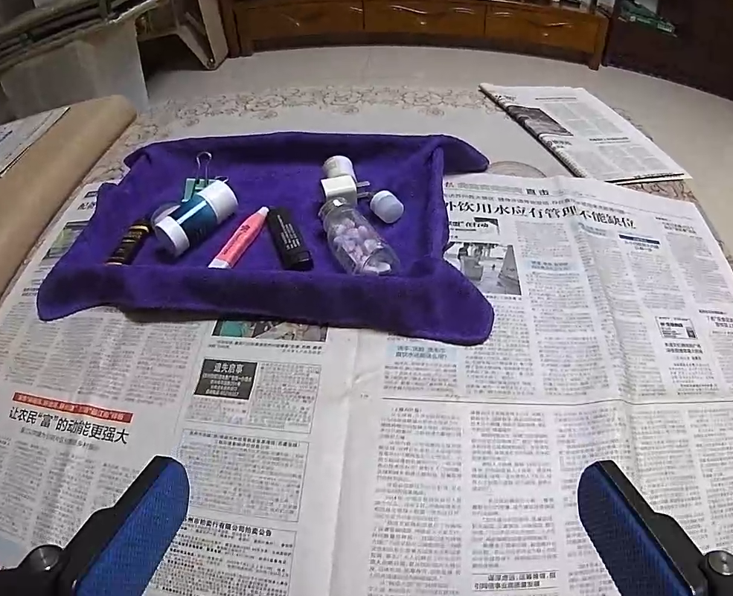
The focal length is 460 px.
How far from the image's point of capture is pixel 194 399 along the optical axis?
29.7 centimetres

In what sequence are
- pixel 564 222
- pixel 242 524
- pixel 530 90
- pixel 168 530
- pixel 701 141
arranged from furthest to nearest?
pixel 701 141 → pixel 530 90 → pixel 564 222 → pixel 242 524 → pixel 168 530

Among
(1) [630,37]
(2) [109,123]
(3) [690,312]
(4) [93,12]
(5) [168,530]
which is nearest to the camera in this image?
(5) [168,530]

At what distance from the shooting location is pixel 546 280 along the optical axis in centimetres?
36.1

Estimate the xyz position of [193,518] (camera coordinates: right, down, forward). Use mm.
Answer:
(-107, 132, 242)

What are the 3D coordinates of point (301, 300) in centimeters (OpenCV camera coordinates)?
(-4.7, 0.1, 32.5)

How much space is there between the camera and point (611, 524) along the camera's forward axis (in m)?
0.081

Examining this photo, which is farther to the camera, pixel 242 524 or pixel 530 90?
pixel 530 90

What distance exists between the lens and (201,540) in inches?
9.16

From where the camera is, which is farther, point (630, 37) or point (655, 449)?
point (630, 37)

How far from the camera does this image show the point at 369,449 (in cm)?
27.1

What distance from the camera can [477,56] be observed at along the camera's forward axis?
187.6 centimetres

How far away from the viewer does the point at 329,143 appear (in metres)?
0.458

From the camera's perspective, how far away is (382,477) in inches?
10.17

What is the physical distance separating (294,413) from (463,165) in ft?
1.015

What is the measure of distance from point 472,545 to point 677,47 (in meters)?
2.675

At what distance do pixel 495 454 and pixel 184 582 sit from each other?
206 millimetres

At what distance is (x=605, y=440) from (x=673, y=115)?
80.09 inches

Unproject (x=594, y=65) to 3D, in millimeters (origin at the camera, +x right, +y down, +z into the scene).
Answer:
(1101, -1175, 1854)

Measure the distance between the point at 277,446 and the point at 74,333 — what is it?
0.220 m

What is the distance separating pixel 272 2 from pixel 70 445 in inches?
84.65

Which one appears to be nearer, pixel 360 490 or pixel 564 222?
pixel 360 490

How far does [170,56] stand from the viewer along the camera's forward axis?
6.599 feet
